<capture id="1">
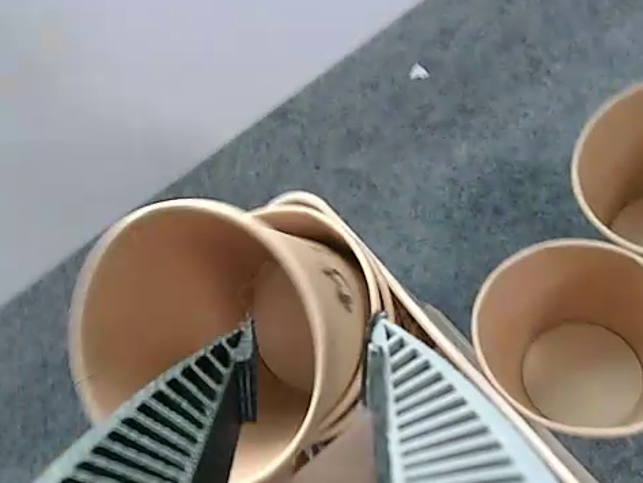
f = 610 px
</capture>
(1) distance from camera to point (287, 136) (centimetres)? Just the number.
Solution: 44.0
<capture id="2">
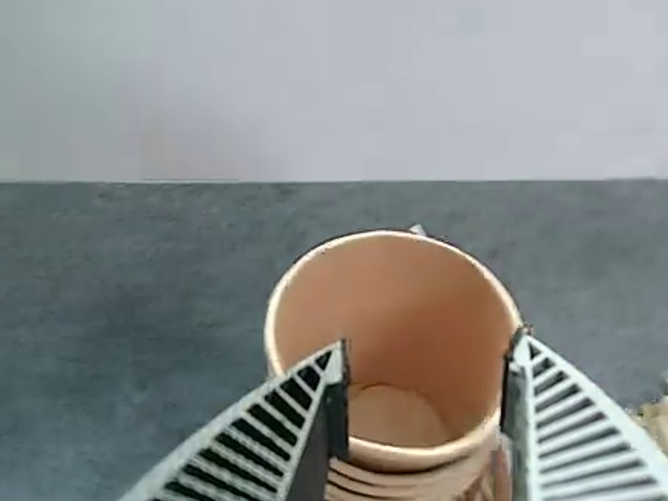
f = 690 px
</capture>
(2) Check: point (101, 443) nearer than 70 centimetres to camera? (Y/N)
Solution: Y
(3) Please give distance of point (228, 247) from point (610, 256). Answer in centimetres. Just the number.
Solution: 26.0
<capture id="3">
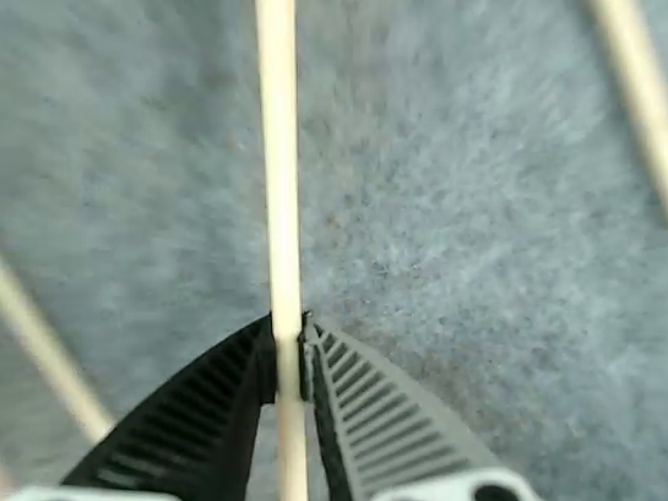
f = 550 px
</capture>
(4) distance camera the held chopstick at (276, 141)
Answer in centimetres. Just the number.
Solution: 11.0
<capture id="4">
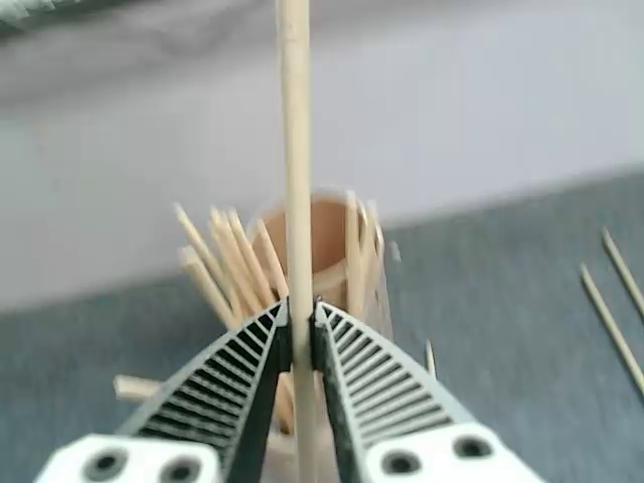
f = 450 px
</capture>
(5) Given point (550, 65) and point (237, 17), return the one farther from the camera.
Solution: point (550, 65)
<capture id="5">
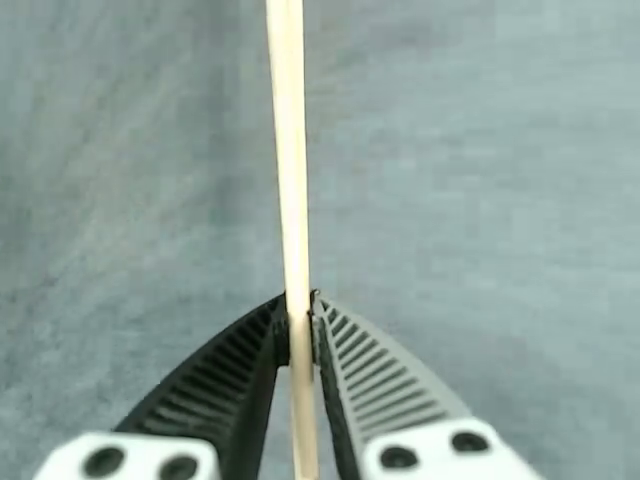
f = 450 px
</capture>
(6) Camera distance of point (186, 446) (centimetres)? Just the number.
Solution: 7.3
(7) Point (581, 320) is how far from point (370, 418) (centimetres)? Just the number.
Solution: 11.1
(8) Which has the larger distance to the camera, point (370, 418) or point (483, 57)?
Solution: point (483, 57)
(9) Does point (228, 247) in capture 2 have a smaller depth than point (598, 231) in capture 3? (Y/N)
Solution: N
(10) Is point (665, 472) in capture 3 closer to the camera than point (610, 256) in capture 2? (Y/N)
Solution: Y
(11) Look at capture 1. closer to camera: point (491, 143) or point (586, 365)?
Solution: point (586, 365)
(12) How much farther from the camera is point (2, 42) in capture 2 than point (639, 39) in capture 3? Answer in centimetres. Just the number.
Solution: 30.7
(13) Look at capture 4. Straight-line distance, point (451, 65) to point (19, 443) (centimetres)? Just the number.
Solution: 57.0
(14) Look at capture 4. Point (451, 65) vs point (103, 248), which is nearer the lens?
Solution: point (451, 65)
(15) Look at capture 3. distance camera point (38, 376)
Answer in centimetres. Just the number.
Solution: 16.5
